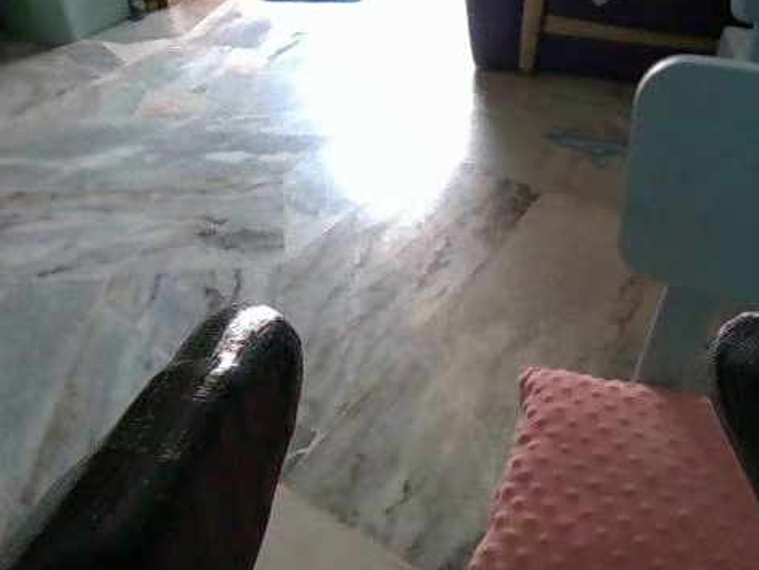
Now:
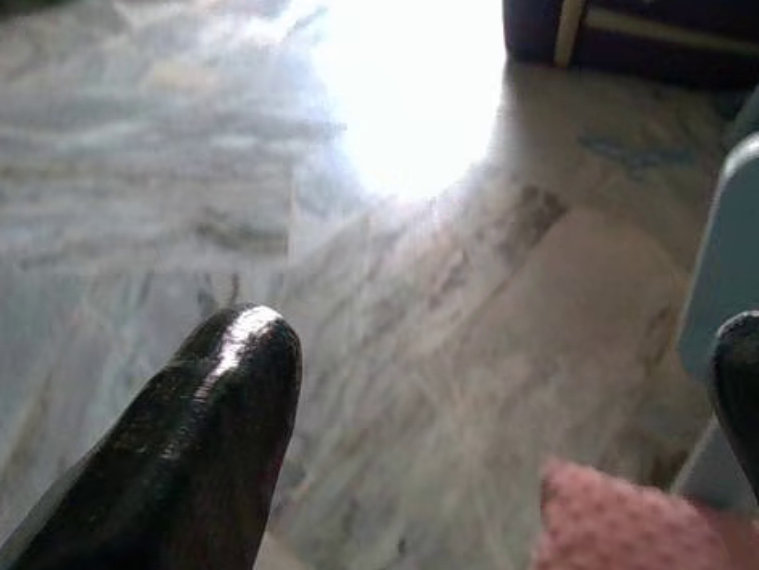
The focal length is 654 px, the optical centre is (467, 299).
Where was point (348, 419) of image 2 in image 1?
[349, 386]
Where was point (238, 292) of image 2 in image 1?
[241, 285]
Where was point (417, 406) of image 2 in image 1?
[412, 371]
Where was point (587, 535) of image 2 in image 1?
[558, 411]
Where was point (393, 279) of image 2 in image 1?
[383, 265]
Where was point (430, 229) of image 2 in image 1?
[414, 220]
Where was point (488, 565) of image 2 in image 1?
[485, 500]
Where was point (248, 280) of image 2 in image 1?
[249, 274]
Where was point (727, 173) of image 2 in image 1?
[638, 91]
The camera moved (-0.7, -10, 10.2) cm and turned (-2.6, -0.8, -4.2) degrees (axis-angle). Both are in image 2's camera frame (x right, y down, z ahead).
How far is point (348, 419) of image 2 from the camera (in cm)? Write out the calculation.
Same point in image 1: (349, 386)
Lens distortion: small
With the camera's turn undone = (349, 386) rotated by (2.6, 0.8, 4.2) degrees = (354, 347)
Shift in y = 347 − 419 = -72 px
Pixels from centre = 347 − 299 = 48 px
Depth = (focal length × move down − pixels from centre × move ahead) / shift = (654 × (-10) − 48 × 10.2) / (-72) = (-6540 − 489.6) / (-72) = -7029.6 / (-72) = 97.6 cm
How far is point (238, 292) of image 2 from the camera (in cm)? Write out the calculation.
Same point in image 1: (241, 285)
Lens distortion: small
With the camera's turn undone = (241, 285) rotated by (2.6, 0.8, 4.2) degrees = (253, 239)
Shift in y = 239 − 292 = -53 px
Pixels from centre = 239 − 299 = -60 px
Depth = (focal length × move down − pixels from centre × move ahead) / shift = (654 × (-10) − (-60) × 10.2) / (-53) = (-6540 − (-612)) / (-53) = -5928 / (-53) = 111.8 cm
